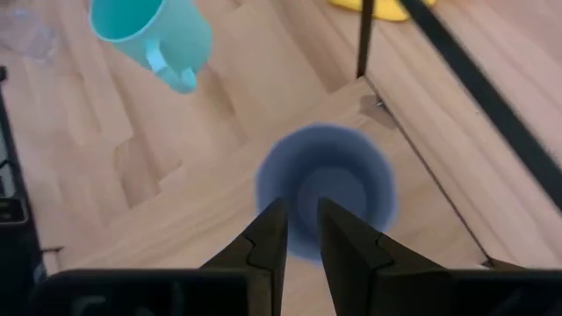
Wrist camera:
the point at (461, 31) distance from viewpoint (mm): 318
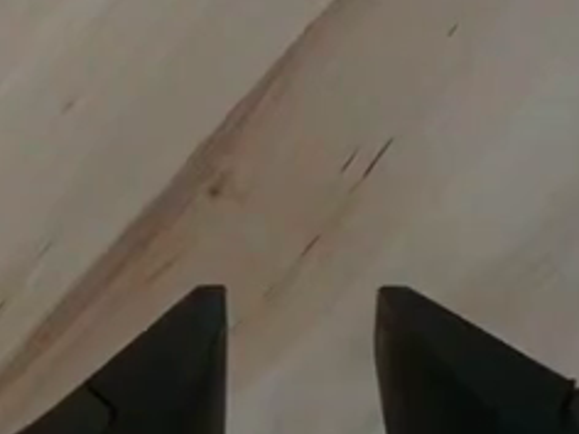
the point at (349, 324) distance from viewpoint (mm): 185
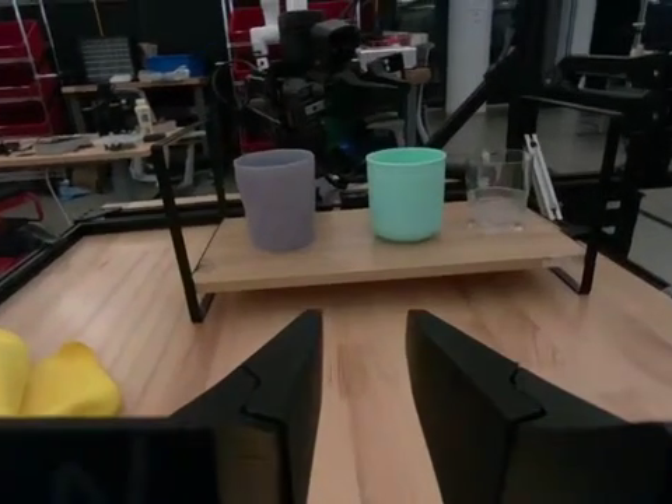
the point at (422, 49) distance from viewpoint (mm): 2343
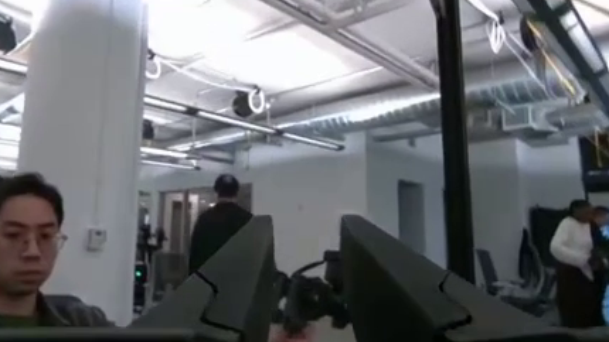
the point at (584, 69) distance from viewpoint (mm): 3588
